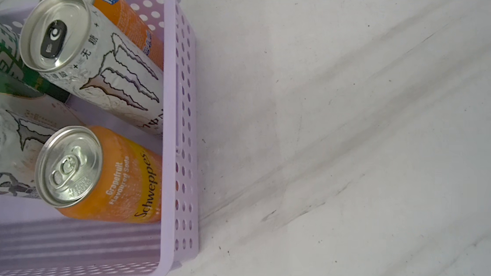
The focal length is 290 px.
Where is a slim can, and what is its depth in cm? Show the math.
Position in the image: (75, 47)
Edge pixels: (79, 97), (122, 34)
Size in pixels = sqrt((122 - 79)^2 + (97 - 34)^2) = 76 px
Physical size ≈ 5.2 cm
Distance from the camera = focal length * physical size / size in pixels = 290 * 5.2 / 76 = 19.8 cm
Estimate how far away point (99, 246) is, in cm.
30.9
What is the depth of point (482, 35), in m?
0.27
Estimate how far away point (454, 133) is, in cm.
26.0
